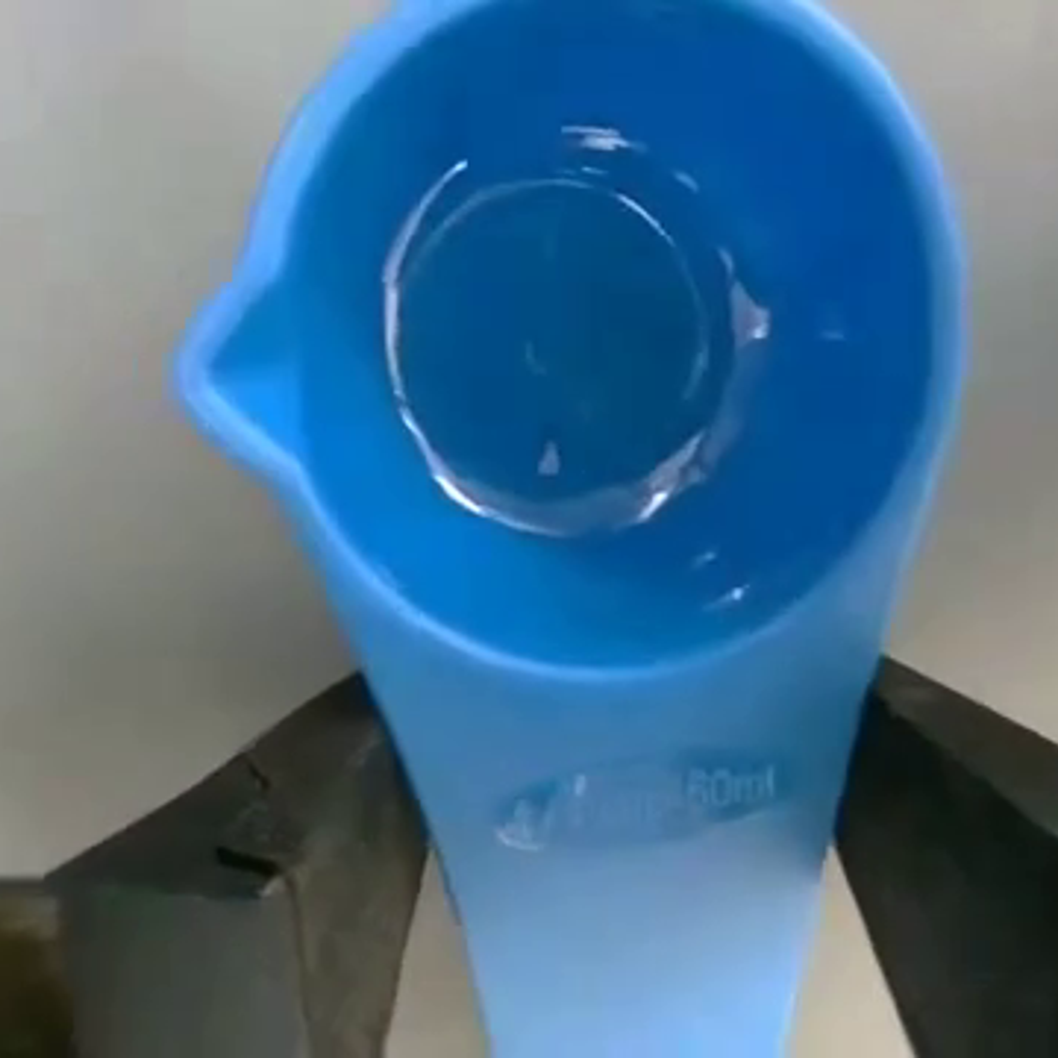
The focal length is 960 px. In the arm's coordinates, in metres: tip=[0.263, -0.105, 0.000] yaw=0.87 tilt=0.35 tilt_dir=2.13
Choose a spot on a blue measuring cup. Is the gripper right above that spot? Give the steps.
Blue measuring cup: at (562, 383)
Spot straight below the gripper: (650, 686)
Gap right in the image ≈ -0.011 m
Gap up in the image ≈ 0.033 m
Image right, in the arm's axes = (cos(yaw), sin(yaw)) = (cos(0.87), sin(0.87)) = (0.645, 0.764)
Image up, in the arm's axes = (-sin(yaw), cos(yaw)) = (-0.764, 0.645)
Move = gap right × image right + gap up × image up = -0.011 × (0.645, 0.764) + 0.033 × (-0.764, 0.645) = (-0.032, 0.013) m
Goal = tip + move = (0.263, -0.105) + (-0.032, 0.013) = (0.231, -0.092) m
Length of the move = √((-0.032)² + 0.013²) = 0.035 m
Lined up (within 0.02 m)? 0.035 ≥ 0.02, so no
